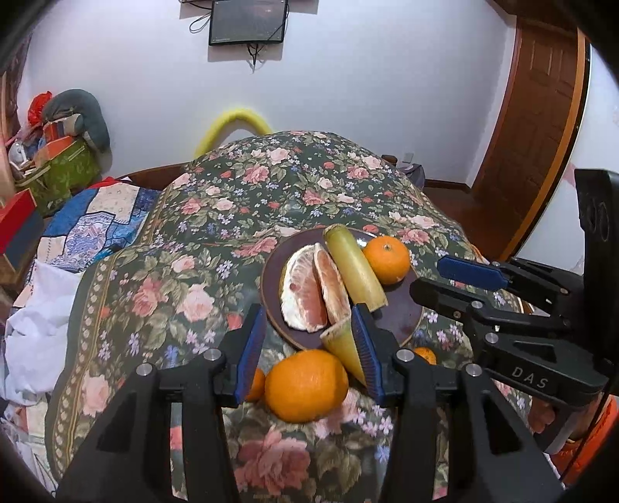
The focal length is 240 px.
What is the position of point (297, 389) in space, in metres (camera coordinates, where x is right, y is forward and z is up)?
(-0.009, 0.145, -0.097)

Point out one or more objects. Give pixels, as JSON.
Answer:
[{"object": "small orange", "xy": [256, 385]}]

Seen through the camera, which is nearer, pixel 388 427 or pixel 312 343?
pixel 388 427

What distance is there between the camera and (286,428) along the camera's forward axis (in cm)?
15.9

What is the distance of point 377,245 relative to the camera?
0.278 m

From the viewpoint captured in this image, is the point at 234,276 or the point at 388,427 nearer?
the point at 388,427

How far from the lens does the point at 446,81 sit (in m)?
1.218

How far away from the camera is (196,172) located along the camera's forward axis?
54.7 centimetres

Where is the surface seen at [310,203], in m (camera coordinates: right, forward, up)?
(0.001, 0.488, 0.096)

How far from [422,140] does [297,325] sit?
186.9 cm

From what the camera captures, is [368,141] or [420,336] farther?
[368,141]

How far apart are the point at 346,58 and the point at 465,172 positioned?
162.6 cm

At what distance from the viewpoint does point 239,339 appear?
87mm

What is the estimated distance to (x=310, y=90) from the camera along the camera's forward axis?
118.4 cm

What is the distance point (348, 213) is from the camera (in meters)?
0.443

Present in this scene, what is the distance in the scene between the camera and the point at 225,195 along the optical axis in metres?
0.481

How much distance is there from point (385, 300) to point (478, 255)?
28.2 centimetres

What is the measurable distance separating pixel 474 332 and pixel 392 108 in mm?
1683
